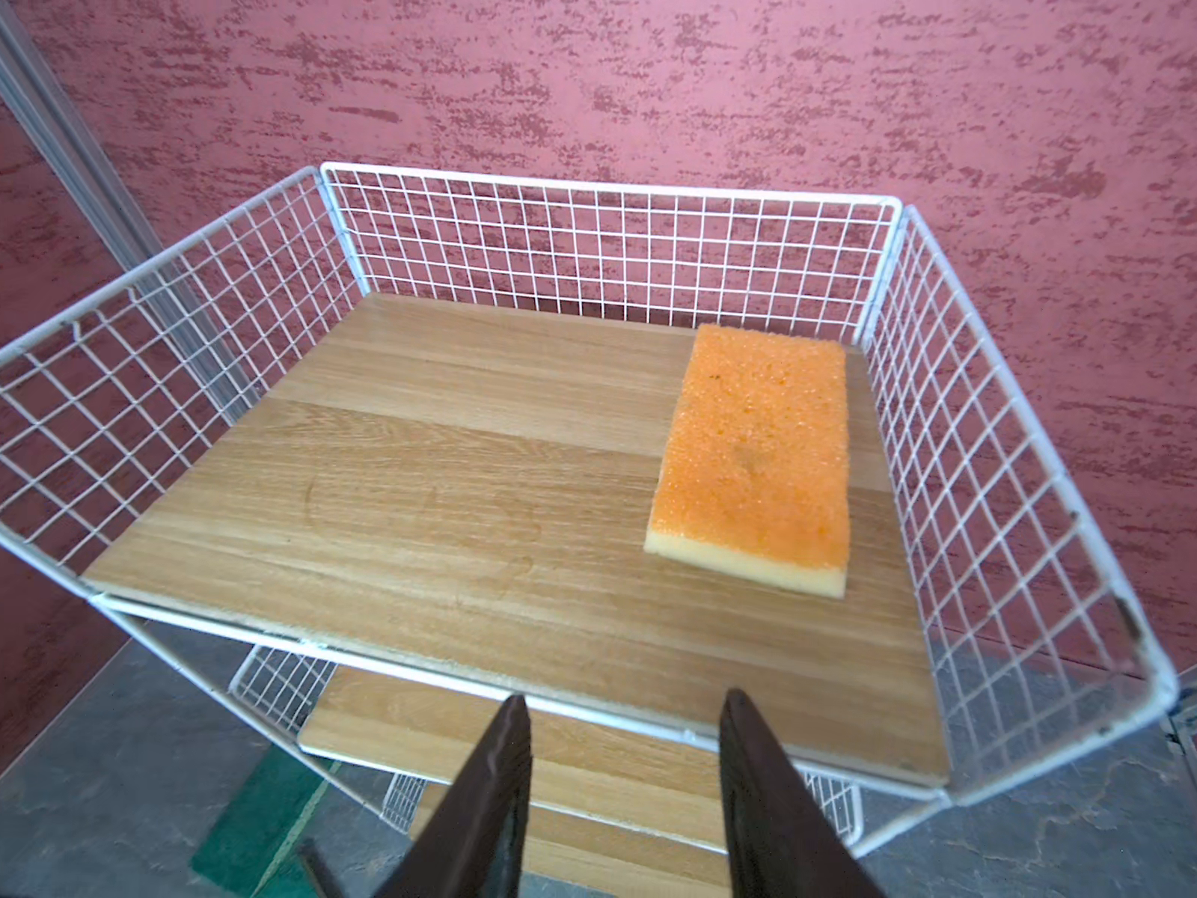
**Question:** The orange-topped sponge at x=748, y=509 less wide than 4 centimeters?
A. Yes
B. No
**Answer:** B

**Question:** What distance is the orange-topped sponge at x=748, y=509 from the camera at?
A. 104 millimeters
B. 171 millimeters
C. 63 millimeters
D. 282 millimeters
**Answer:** B

